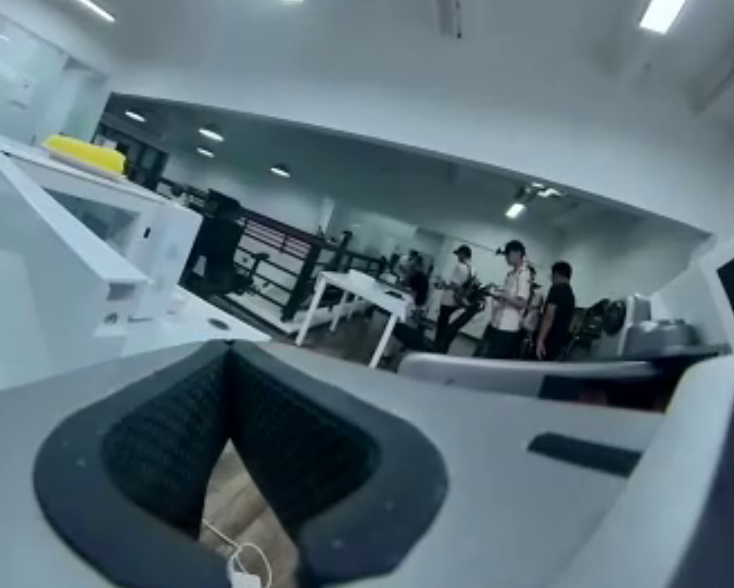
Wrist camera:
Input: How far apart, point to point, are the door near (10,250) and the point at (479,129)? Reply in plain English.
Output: Straight-line distance, the door near (10,250) to the point at (479,129): 140.4 inches.
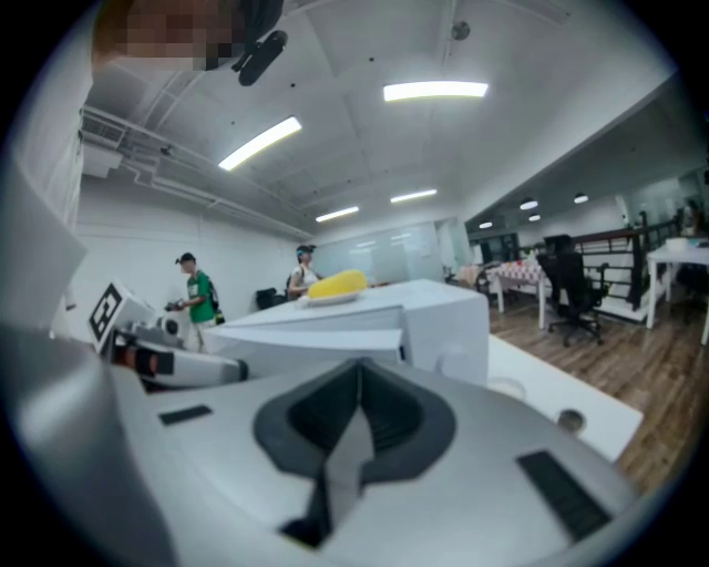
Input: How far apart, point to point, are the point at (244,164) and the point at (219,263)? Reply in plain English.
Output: Straight-line distance, the point at (244,164) to the point at (219,263): 82.4 inches.
